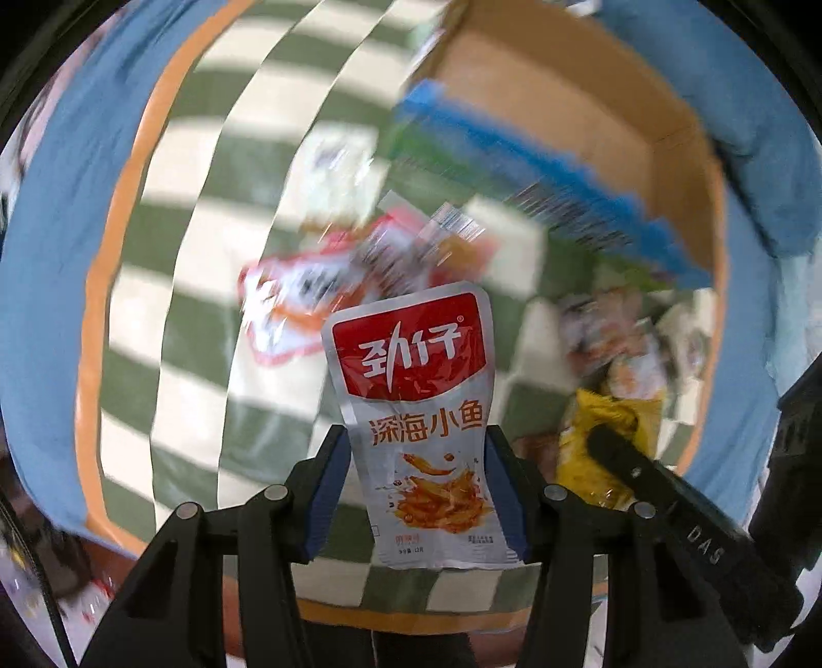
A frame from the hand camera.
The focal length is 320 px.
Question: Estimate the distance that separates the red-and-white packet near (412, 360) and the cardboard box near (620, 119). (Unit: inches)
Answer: about 17.0 inches

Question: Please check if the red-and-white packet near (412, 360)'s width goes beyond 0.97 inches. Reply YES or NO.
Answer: YES

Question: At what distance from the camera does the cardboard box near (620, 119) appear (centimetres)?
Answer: about 26.0 centimetres

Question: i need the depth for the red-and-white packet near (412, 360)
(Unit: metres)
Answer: about 0.116 metres

